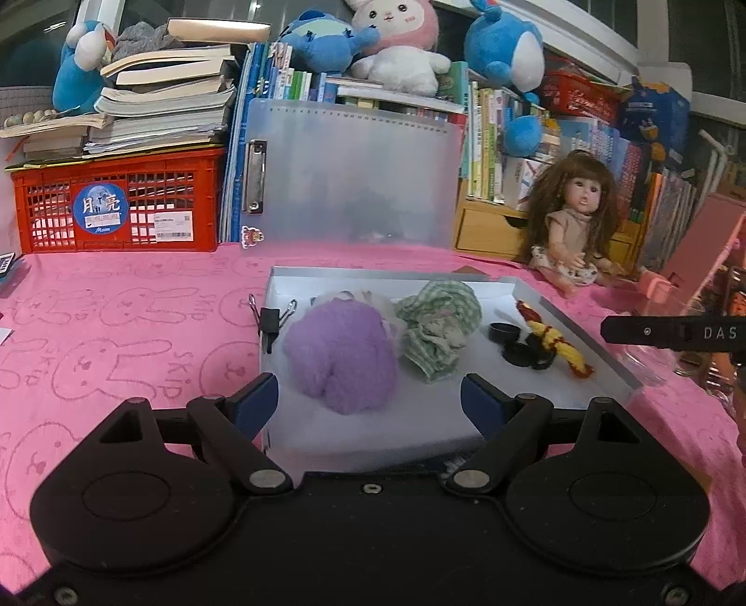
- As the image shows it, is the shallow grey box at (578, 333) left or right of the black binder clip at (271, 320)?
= right
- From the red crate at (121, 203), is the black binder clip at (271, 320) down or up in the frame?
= down
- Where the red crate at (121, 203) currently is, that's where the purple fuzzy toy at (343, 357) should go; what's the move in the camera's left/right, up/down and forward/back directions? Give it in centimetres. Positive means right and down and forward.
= -34.1, -16.9, +18.0
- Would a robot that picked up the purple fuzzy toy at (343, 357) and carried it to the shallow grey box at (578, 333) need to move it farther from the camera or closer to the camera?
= farther
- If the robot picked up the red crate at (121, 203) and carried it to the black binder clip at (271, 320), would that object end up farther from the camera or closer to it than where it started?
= closer
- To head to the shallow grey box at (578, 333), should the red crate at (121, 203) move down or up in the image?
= down
